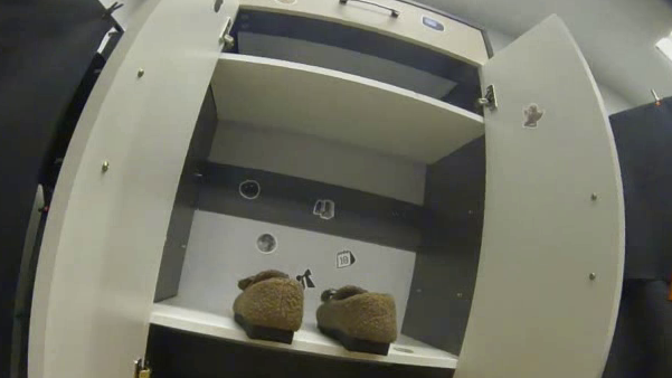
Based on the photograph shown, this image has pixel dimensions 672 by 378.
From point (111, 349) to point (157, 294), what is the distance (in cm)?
22.1

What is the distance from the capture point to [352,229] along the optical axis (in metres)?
0.760

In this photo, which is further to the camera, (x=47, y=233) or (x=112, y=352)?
(x=112, y=352)

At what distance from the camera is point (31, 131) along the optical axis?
2.380 ft

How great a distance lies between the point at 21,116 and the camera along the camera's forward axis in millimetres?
681

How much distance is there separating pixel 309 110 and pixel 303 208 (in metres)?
0.235

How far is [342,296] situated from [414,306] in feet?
0.904

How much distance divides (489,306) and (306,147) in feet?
1.718

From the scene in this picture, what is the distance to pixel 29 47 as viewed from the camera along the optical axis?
66.8 centimetres

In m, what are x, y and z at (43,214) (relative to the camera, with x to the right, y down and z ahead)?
(-0.824, 0.024, 0.775)

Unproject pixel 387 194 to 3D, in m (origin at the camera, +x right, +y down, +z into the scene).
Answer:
(0.114, 0.009, 0.792)

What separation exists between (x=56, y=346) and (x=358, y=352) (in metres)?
0.384

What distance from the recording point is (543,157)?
0.434m

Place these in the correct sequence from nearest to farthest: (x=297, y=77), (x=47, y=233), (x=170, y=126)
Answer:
(x=47, y=233), (x=170, y=126), (x=297, y=77)

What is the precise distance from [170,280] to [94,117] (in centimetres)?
46.7

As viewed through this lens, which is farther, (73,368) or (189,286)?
(189,286)

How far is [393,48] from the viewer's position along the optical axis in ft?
2.256

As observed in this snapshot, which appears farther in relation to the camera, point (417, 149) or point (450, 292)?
point (417, 149)

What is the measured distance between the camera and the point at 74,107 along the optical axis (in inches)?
36.39

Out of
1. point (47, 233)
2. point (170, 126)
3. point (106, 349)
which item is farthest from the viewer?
point (170, 126)

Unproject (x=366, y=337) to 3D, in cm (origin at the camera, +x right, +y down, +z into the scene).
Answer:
(4.5, 21.5, 42.9)

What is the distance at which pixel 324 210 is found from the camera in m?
0.761

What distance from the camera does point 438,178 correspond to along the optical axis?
2.517 feet
